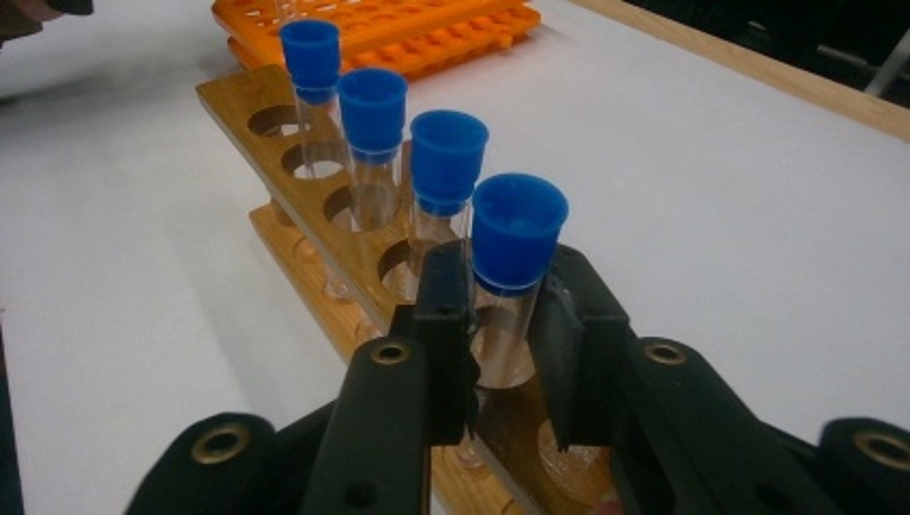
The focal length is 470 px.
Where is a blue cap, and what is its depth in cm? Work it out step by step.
Location: (449, 134)
Endpoints: (449, 112), (449, 215)
Size in pixels = 215 - 112 = 103 px
Real size ≈ 2.0 cm
Depth = focal length × real size / size in pixels = 470 × 2.0 / 103 = 9.1 cm
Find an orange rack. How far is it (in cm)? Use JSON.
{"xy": [413, 37], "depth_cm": 33.7}
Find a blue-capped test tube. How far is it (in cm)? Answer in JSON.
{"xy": [501, 245], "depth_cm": 7.4}
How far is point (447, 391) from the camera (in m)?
0.08
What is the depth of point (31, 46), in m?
0.40
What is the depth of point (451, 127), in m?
0.09
